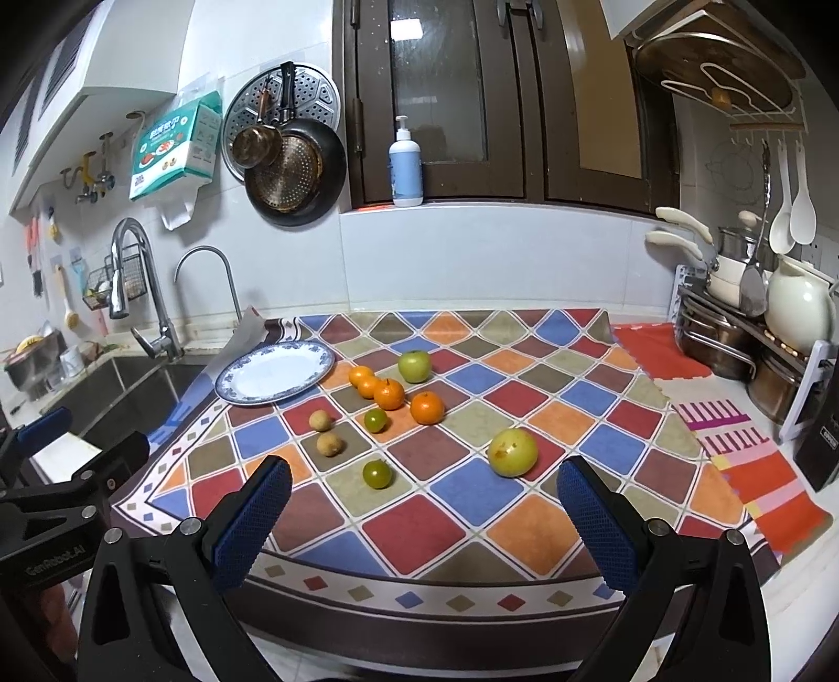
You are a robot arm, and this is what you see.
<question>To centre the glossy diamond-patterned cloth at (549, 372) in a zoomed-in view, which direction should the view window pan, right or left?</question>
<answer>right</answer>
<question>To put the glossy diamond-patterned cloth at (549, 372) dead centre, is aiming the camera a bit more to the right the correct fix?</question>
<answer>yes</answer>
